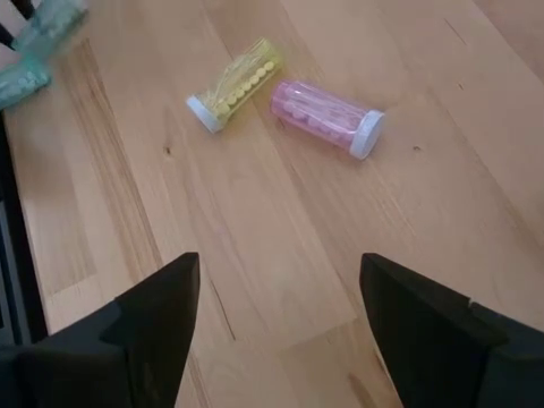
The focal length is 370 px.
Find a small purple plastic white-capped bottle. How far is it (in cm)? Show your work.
Pixel: (345, 124)
Edge pixels: (276, 89), (376, 139)
Size in pixels = √((376 − 276)² + (139 − 89)²) = 112 px
Actual size ≈ 6.5 cm
Depth = focal length × actual size / size in pixels = 370 × 6.5 / 112 = 21.5 cm
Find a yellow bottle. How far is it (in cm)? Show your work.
Pixel: (213, 105)
Edge pixels: (224, 69), (248, 97)
Size in pixels = √((248 − 224)² + (97 − 69)²) = 37 px
Actual size ≈ 2.2 cm
Depth = focal length × actual size / size in pixels = 370 × 2.2 / 37 = 22.0 cm
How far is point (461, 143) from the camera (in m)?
0.199
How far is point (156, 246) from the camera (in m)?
0.235
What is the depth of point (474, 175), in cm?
19.3
